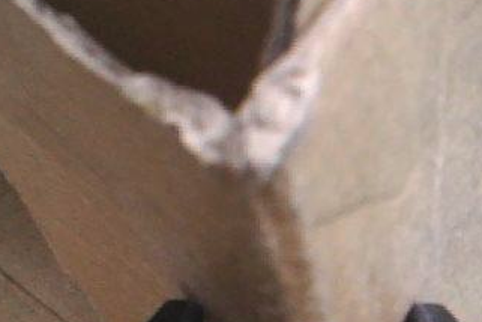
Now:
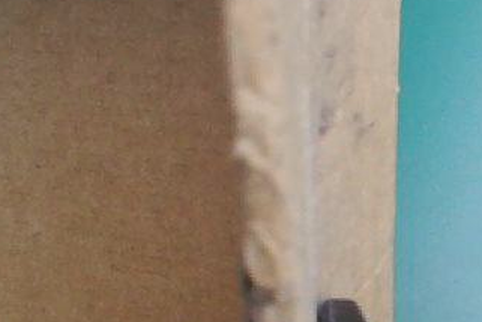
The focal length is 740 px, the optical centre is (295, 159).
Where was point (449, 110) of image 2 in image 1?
out of view
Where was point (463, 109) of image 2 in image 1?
out of view
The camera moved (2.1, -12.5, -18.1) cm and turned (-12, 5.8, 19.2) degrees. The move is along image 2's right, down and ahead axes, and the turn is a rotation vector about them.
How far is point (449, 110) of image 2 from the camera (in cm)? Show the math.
Same point in image 1: out of view, so can't triangulate
Depth by eye ≈ 48.8 cm
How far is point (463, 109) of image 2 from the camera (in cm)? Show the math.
Same point in image 1: out of view, so can't triangulate
Depth by eye ≈ 48.7 cm
